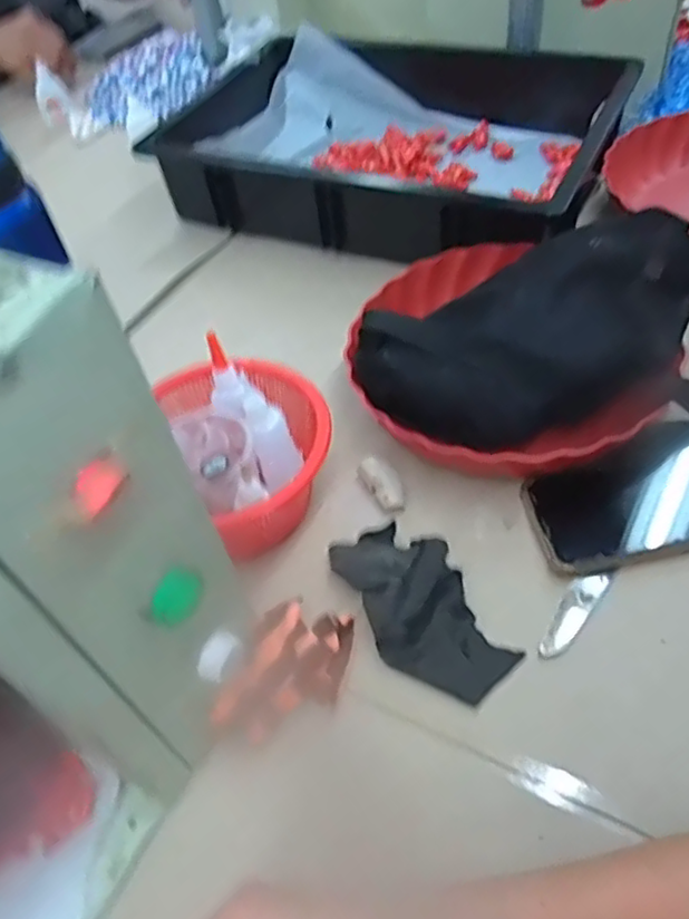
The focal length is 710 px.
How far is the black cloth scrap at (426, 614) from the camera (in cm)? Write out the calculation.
Endpoints: (365, 532), (483, 698)
Real size ≈ 12.7 cm
Size in pixels = √((483 - 365)² + (698 - 532)²) = 204 px
Depth = focal length · real size / size in pixels = 710 · 12.7 / 204 = 44.2 cm
